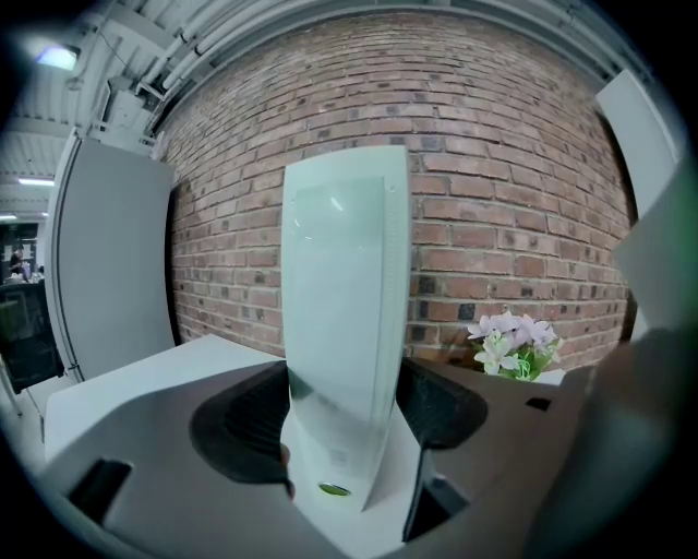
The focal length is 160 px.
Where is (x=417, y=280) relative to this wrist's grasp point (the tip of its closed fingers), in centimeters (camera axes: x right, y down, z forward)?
(15.3, -5.1, 24.9)

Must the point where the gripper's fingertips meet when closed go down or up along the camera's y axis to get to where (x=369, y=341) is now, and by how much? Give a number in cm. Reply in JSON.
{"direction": "up", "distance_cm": 3.0}

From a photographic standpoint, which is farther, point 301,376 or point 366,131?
point 366,131

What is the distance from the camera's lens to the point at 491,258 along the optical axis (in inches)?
12.21

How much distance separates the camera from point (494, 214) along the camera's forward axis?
29.8 cm

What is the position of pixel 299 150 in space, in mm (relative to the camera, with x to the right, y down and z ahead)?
(-139, -377, 399)

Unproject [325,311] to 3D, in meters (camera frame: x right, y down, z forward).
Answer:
(-0.008, 0.013, 0.064)

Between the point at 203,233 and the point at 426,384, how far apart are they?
2.634 feet

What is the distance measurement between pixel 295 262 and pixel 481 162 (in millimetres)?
507

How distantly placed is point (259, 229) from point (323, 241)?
1.592 ft

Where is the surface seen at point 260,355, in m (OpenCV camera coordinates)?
(-0.266, 0.234, 0.444)

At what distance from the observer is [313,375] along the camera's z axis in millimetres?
70

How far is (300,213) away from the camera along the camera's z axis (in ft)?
0.215

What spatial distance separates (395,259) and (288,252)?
0.150 ft

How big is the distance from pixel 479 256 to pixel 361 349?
40.2 cm

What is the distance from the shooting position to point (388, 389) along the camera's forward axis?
0.199 ft

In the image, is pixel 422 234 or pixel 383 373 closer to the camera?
pixel 383 373

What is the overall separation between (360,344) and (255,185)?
0.584 m

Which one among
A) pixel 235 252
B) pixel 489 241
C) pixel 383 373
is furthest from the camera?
pixel 235 252

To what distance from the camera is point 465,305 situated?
1.098 feet

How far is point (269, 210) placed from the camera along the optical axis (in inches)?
17.23

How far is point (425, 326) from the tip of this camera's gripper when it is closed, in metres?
0.315

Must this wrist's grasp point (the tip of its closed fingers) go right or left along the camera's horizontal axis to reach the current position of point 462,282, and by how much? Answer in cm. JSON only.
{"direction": "right", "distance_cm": 25.9}

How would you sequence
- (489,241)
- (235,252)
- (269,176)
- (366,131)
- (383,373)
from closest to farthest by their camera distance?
(383,373) < (489,241) < (366,131) < (269,176) < (235,252)

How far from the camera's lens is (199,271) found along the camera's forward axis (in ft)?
1.799

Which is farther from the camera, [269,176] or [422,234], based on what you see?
[269,176]

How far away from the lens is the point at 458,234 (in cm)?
32.6
